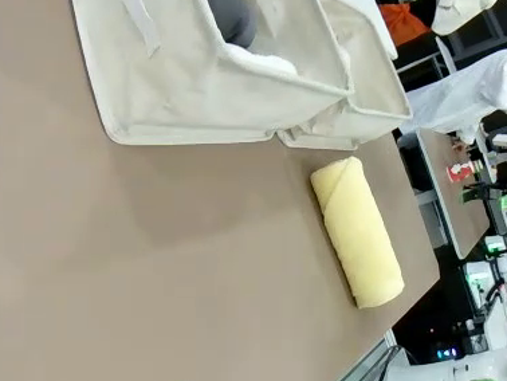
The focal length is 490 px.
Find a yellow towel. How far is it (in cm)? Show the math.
Pixel: (357, 231)
Edges: (331, 164), (383, 303)
Size in the image = sqrt((383 - 331)^2 + (303 - 164)^2) = 148 px
Physical size ≈ 20.8 cm
Distance from the camera = focal length * physical size / size in the image = 490 * 20.8 / 148 = 68.9 cm
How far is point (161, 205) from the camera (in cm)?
42.3
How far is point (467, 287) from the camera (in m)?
2.061
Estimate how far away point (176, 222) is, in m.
0.435
